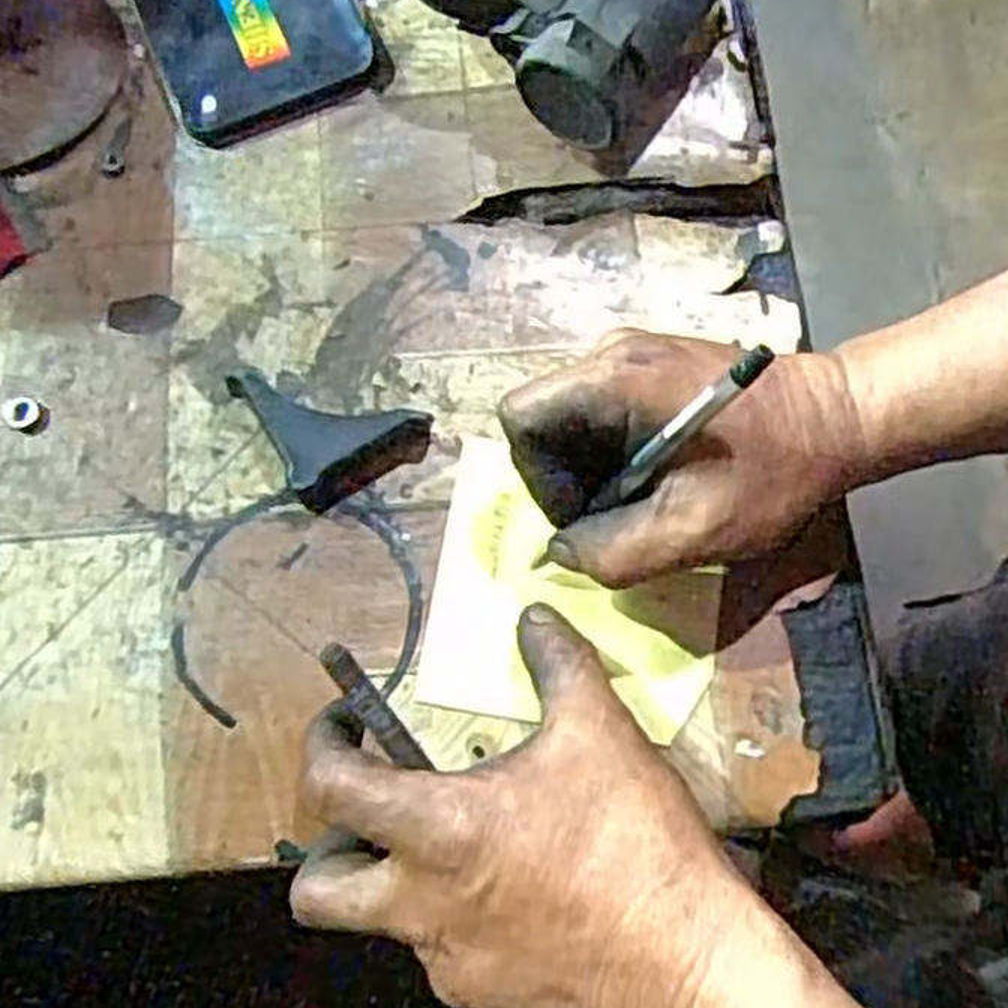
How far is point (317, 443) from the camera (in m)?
0.392
